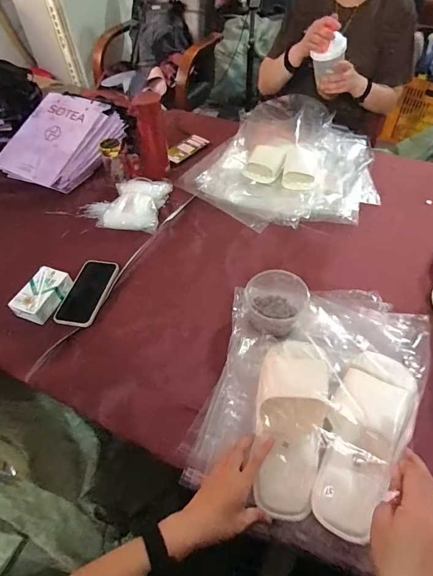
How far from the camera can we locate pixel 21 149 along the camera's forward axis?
929mm

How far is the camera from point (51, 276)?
2.368 feet

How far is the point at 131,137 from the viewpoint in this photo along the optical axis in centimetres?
104.4

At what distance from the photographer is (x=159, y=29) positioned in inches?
60.06

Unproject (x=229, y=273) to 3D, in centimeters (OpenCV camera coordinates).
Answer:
(2.7, -3.1, 74.7)

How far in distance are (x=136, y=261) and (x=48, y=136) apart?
0.460m

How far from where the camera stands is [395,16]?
3.206ft

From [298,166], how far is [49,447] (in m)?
0.838

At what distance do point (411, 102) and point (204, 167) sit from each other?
4.838 feet

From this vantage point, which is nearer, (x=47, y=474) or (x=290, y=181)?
(x=47, y=474)

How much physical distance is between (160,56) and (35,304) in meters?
1.473

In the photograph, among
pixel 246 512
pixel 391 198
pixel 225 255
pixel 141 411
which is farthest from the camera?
pixel 391 198

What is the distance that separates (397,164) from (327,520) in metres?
0.877

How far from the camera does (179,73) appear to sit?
5.171 feet

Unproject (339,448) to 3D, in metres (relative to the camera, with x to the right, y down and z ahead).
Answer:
(0.179, 0.234, 0.520)

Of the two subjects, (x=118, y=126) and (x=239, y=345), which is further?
(x=118, y=126)

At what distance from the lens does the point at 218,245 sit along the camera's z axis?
0.802 metres

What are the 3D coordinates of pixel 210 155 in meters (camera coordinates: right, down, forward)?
(-0.016, -0.377, 0.987)

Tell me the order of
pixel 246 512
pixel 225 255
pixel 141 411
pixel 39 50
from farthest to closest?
pixel 39 50 → pixel 225 255 → pixel 141 411 → pixel 246 512

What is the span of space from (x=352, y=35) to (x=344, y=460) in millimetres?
1152

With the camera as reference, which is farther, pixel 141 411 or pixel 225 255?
pixel 225 255

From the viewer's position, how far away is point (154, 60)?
1.663 m

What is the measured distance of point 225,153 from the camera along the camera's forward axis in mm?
969
